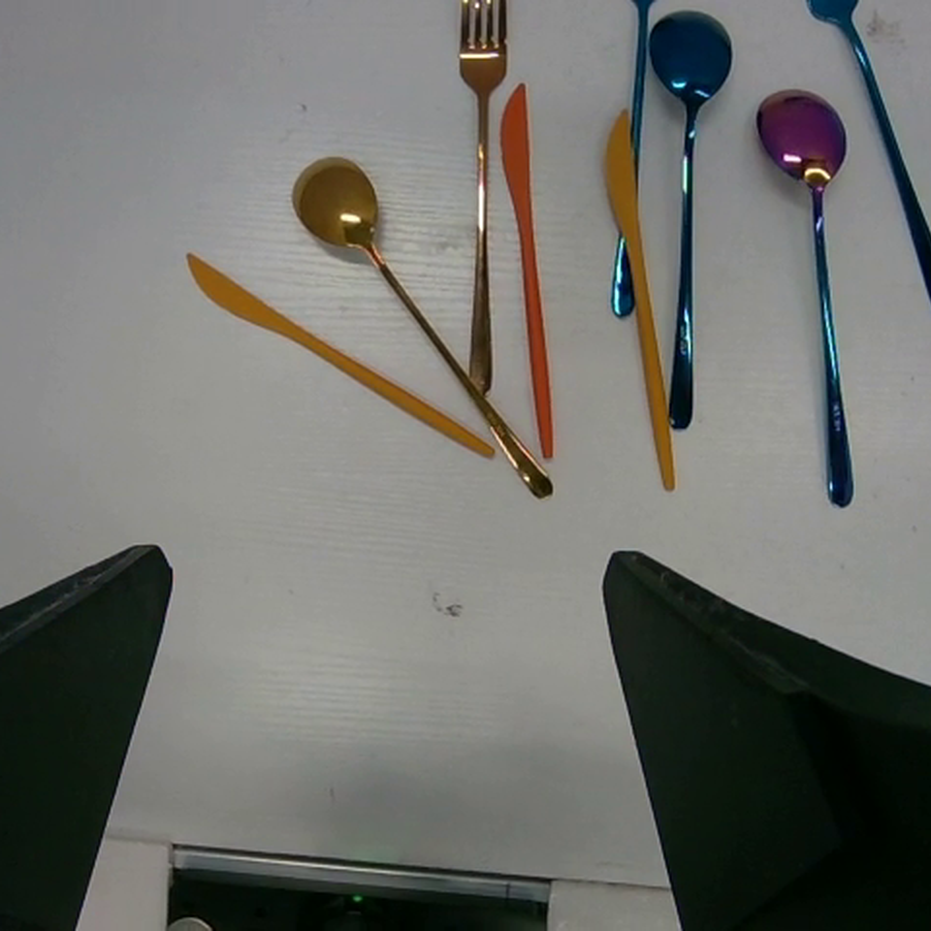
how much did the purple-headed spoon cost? Can't tell from the photo.
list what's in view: Metallic spoons and forks, orange and yellow knives, and two dark gripper fingers over a white surface.
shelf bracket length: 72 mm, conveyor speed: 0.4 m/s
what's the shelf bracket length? 72 mm
From the wrist camera view, how far is the gold spoon seen at 336,198 from the fingertips? Measure in millimetres. 276
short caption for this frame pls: Colorful cutlery on a white tabletop
